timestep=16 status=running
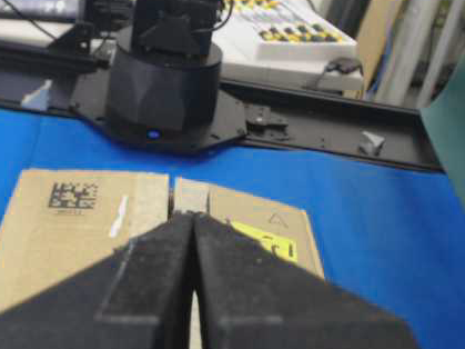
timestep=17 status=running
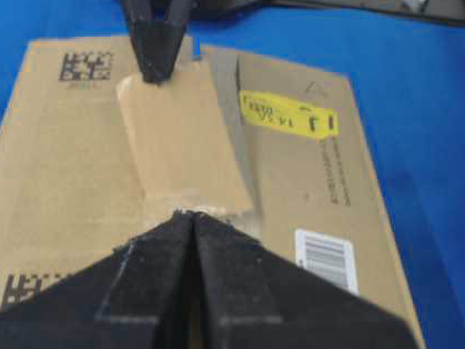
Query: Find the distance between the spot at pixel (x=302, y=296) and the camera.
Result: 107 mm
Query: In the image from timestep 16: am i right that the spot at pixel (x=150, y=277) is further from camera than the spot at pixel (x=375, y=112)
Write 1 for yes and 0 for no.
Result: 0
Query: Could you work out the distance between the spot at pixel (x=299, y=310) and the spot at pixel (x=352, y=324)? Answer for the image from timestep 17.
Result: 8 mm
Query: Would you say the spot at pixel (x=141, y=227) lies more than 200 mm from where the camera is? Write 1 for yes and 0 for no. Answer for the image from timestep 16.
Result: 1
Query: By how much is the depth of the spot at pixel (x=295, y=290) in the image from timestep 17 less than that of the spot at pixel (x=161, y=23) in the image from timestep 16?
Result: 543 mm
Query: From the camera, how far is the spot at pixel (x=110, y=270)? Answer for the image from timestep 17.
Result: 118 mm
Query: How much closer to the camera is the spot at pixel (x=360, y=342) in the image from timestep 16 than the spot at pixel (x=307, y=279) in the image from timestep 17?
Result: 23 mm
